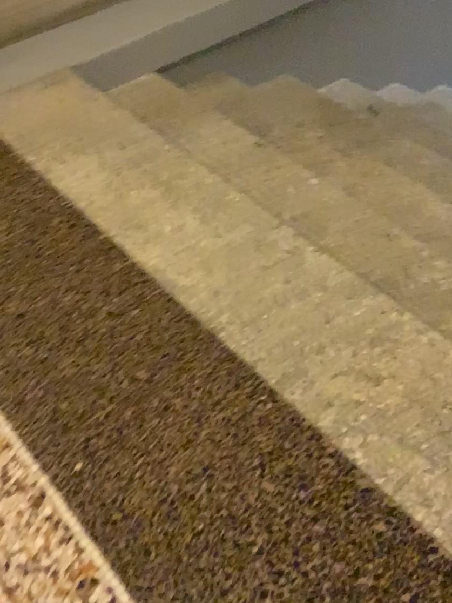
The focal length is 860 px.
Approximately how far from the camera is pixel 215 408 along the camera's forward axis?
1726 millimetres

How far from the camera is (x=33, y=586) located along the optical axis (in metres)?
1.48

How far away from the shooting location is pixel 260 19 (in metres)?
3.27

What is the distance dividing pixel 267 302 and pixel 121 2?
171cm

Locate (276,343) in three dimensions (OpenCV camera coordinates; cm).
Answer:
(11, 9, 184)

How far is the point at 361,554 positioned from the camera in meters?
1.46

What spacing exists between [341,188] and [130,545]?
1.39m

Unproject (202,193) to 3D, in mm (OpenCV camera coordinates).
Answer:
(-60, -283, 2226)

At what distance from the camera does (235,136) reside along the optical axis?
2.74 metres

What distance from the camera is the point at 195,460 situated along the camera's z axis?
5.37 feet

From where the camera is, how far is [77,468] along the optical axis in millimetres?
1647

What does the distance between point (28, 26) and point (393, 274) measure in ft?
5.31

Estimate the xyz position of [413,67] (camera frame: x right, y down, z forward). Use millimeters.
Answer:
(899, -1119, 4051)

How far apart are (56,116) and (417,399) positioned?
1.49 meters

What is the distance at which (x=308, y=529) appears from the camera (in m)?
1.51

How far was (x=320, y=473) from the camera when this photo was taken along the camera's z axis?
1589mm

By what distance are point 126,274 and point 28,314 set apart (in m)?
0.24
